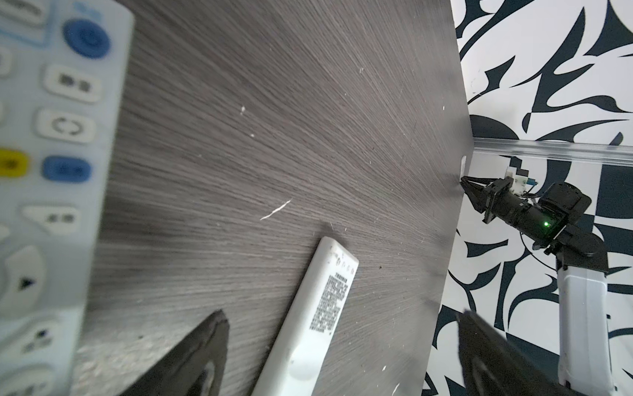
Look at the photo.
**Ranking the spot at pixel <100, 387> and the spot at pixel <441, 276> by distance from the camera, which comes out farther?**
The spot at pixel <441, 276>.

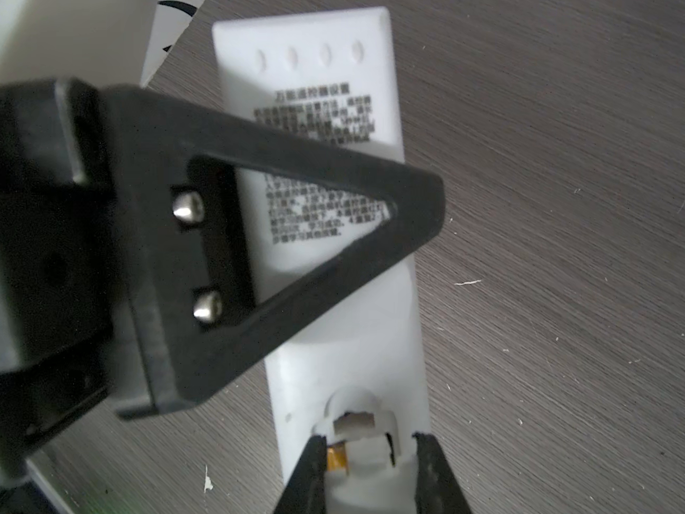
**Ranking the spot at pixel <134, 293> and the spot at pixel <262, 215> by distance from the camera, which comes out farther?**
The spot at pixel <262, 215>.

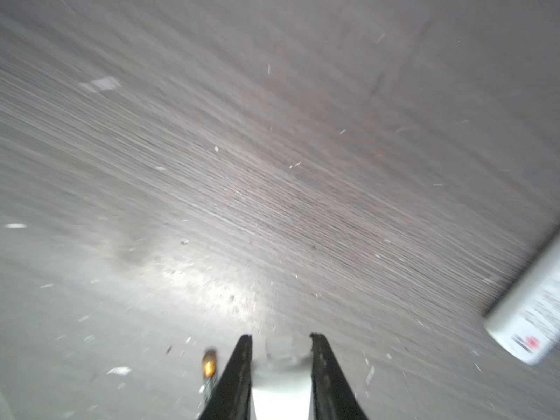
**Ranking the spot at pixel <231, 108> and the spot at pixel <484, 294> by distance from the camera, which comes out farther?**
The spot at pixel <484, 294>.

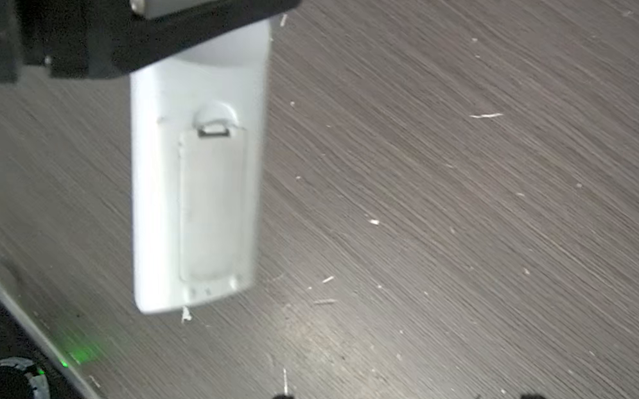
**Ranking the spot at pixel <379, 90> and the spot at pixel <26, 216> by distance from the camera, which comes out farther?**
The spot at pixel <26, 216>.

